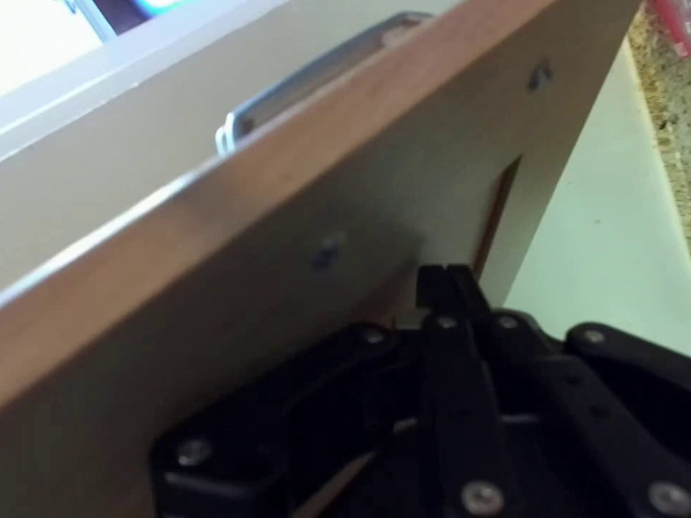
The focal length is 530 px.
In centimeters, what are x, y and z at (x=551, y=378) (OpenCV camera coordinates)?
(3.9, 2.2, 9.8)

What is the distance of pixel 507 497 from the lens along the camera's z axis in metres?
0.07

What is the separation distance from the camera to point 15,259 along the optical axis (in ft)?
0.91

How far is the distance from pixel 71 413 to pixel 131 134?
268 mm

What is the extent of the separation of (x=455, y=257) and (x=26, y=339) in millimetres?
135

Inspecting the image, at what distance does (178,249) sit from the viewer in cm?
7.7

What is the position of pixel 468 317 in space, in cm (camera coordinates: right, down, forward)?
(3.2, 1.5, 13.4)

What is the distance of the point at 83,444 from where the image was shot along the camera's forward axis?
0.08 m

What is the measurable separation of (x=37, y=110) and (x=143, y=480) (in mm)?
320

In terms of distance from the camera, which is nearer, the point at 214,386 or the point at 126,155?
the point at 214,386

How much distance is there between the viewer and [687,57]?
2.020 ft

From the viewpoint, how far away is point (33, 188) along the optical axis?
28.3cm

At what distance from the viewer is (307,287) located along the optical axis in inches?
4.23

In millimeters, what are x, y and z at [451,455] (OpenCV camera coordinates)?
(15, 28, 76)

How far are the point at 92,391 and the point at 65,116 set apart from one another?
0.28 metres

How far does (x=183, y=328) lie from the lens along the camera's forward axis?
83mm

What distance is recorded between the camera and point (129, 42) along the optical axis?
401mm

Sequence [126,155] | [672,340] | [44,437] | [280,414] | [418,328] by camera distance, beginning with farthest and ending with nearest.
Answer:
1. [672,340]
2. [126,155]
3. [418,328]
4. [280,414]
5. [44,437]

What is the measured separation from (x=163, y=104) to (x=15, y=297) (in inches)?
10.83

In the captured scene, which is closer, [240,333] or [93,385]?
[93,385]

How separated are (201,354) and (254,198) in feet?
0.09

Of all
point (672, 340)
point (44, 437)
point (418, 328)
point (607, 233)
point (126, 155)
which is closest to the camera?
point (44, 437)

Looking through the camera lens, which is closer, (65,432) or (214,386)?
(65,432)
